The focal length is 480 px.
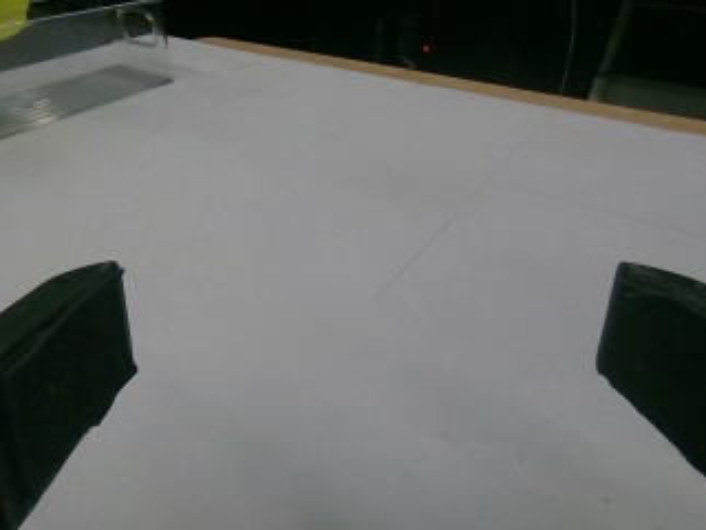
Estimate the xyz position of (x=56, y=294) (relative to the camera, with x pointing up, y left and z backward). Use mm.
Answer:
(-5, 47, -72)

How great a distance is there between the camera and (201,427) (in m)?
0.157

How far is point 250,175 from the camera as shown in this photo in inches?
11.73

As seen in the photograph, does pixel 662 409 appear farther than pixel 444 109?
No

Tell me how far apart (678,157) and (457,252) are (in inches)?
7.95

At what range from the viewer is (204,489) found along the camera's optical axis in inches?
5.53

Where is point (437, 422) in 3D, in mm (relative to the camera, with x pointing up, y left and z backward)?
(-53, -28, -162)

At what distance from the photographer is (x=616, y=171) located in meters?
0.316

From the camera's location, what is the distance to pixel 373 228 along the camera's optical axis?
0.255 metres

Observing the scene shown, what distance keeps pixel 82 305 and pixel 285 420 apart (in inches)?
4.03

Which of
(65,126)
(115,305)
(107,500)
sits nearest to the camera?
(115,305)

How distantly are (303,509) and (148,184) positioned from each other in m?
0.222

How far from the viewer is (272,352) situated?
0.605 ft

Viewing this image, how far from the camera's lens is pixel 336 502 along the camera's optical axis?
0.139 meters

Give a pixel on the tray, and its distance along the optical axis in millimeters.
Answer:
(78, 93), 373 millimeters

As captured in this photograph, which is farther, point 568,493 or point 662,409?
point 568,493

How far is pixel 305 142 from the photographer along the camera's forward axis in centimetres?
34.0
